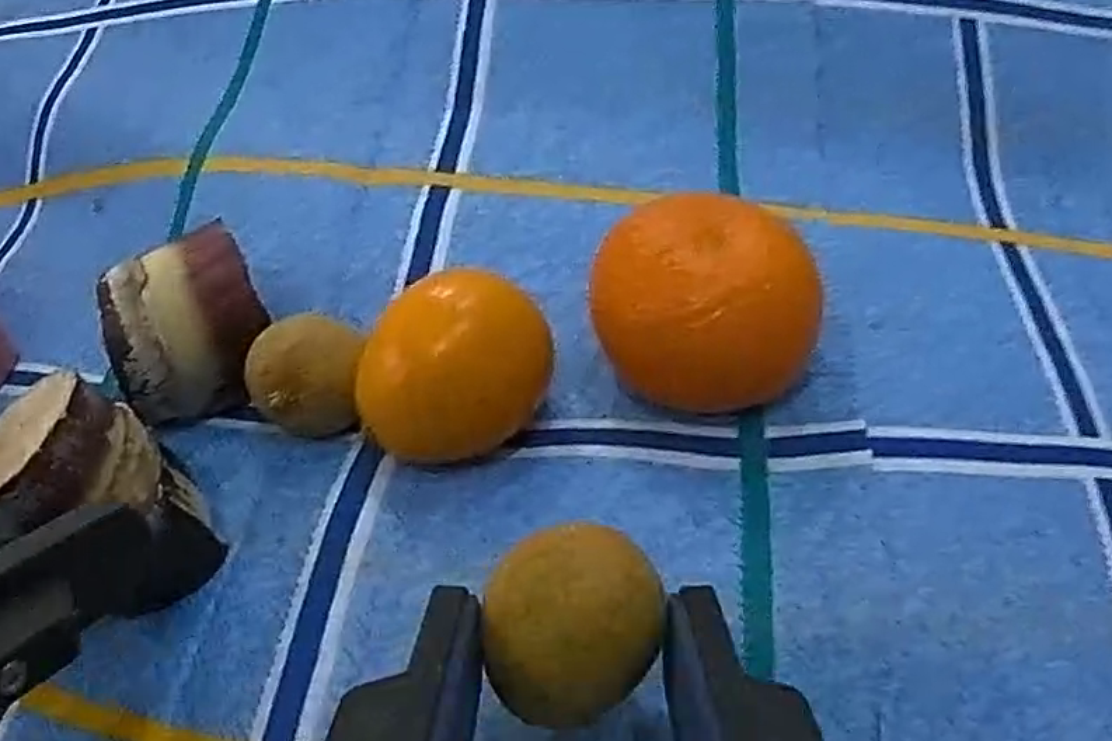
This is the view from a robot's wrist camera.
Straight-line distance, the small brown fruit at (x=574, y=619) to the blue checked cloth at (x=978, y=549), in centimeters?
8.4

Is the small brown fruit at (x=574, y=619) more than 4 centimeters wide, edge to edge? Return a boolean.
false

